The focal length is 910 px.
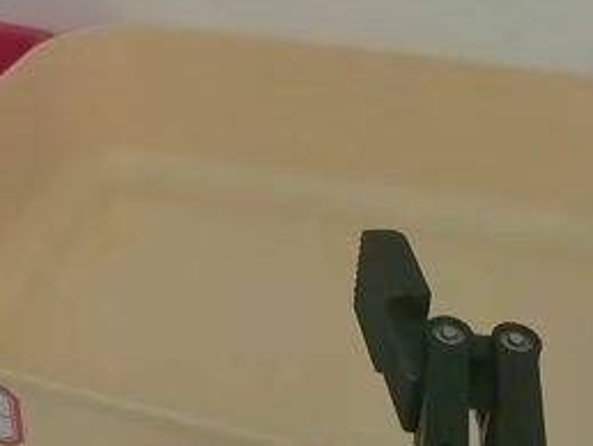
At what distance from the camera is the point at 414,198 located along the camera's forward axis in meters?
0.450

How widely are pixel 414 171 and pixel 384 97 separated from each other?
40 millimetres

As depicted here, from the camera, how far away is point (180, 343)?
36.9cm

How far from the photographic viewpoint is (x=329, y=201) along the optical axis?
0.451 m

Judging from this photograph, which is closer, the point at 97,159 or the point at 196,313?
the point at 196,313

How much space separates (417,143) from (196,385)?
16.1 cm

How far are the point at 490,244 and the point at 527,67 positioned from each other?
0.081 meters

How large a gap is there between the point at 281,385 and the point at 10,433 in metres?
0.138

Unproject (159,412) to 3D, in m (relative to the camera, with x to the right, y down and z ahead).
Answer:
(-0.033, 0.044, 0.218)

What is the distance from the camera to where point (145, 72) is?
1.450ft

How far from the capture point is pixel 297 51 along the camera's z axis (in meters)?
0.424

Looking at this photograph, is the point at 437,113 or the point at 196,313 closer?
the point at 196,313

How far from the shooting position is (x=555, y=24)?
40.2 cm

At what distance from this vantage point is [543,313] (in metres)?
0.398

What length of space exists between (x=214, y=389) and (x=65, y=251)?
4.01 inches

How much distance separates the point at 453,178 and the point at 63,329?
19.5cm

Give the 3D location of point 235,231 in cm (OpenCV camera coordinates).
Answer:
(-2.9, 0.3, 42.8)

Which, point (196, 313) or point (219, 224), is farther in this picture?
point (219, 224)

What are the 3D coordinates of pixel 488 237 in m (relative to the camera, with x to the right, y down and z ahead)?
(0.085, 0.005, 0.437)

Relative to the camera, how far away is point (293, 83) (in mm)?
434

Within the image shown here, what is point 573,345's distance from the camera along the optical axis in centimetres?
38.4
